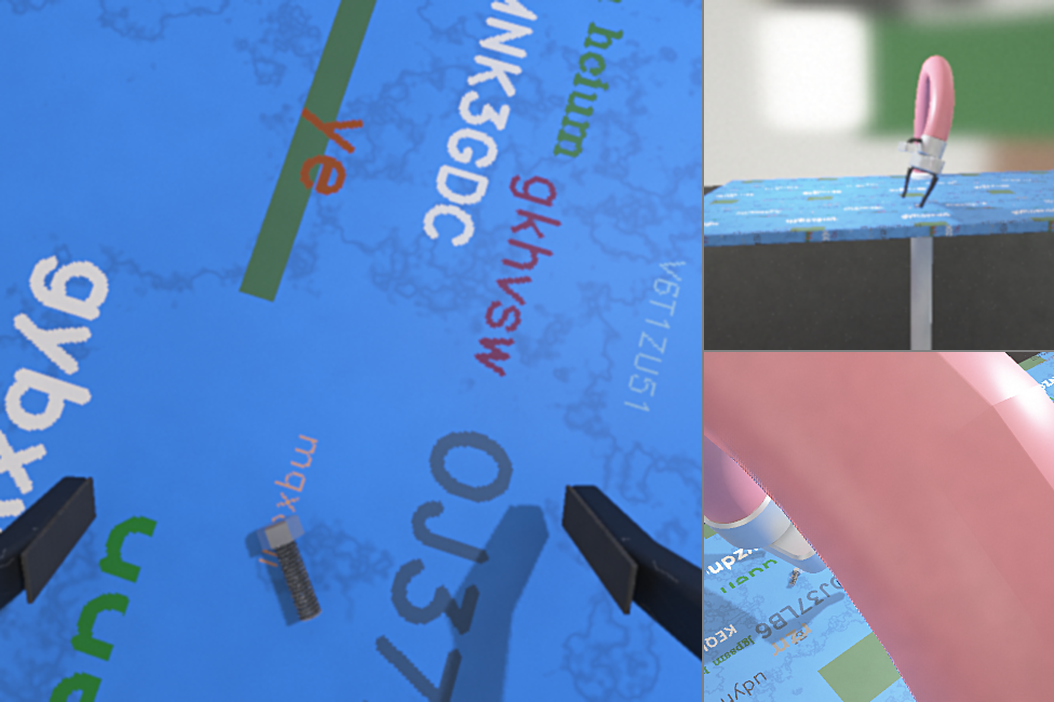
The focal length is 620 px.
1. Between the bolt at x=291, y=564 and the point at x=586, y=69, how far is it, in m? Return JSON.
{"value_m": 0.154}
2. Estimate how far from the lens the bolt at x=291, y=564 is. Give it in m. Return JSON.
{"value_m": 0.145}
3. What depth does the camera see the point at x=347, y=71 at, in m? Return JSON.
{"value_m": 0.172}
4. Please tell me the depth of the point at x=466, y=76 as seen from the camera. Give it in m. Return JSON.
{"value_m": 0.173}
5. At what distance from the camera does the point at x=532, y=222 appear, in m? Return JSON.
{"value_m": 0.167}
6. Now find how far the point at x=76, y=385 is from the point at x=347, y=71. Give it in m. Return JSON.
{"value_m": 0.113}
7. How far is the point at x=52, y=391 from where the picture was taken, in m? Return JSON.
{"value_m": 0.156}
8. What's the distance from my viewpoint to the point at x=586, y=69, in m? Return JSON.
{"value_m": 0.175}
